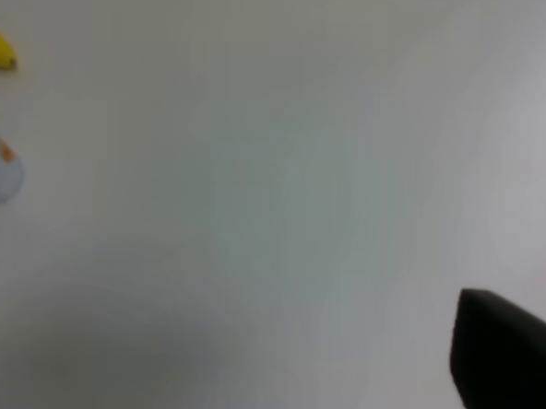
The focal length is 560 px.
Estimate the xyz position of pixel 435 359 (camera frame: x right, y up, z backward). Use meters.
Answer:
(0.104, -0.099, -0.362)

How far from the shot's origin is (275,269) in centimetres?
39.9

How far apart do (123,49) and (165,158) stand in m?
0.123

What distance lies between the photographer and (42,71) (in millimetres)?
499

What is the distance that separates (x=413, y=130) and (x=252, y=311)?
0.190 m

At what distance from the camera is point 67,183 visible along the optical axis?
1.463 feet

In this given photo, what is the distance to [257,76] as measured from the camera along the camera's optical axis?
0.481m

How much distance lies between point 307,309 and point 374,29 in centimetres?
25.6

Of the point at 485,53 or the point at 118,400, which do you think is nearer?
the point at 118,400

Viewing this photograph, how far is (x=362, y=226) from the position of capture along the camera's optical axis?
41.0cm

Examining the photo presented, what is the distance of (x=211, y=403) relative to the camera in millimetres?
361

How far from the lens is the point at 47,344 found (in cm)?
38.8

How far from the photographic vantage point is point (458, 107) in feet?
1.479

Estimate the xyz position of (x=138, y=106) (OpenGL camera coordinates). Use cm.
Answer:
(-11.2, 8.2, -47.5)

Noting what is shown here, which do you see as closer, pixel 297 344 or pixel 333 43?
pixel 297 344

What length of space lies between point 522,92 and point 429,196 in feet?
0.400

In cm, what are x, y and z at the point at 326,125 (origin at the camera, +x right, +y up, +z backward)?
(4.2, 6.3, -45.3)

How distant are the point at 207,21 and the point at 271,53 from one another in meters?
0.069

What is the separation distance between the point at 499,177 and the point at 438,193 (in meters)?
0.047

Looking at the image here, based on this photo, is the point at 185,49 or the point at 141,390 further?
the point at 185,49

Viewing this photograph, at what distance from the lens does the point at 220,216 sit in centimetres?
42.3
